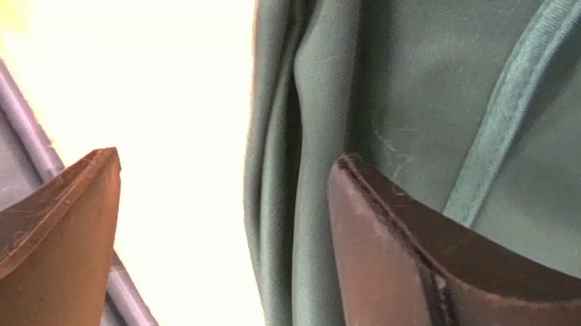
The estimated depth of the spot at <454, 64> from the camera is 7 in.
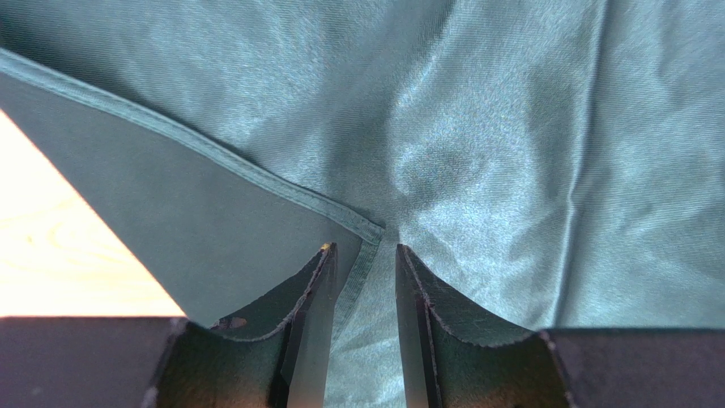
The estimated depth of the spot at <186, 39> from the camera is 5 in.
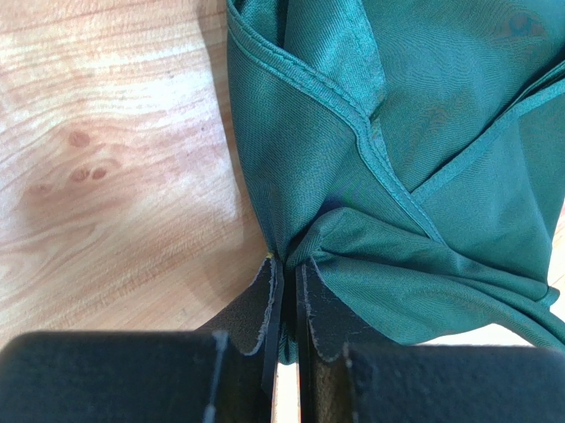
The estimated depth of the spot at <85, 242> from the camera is 5 in.
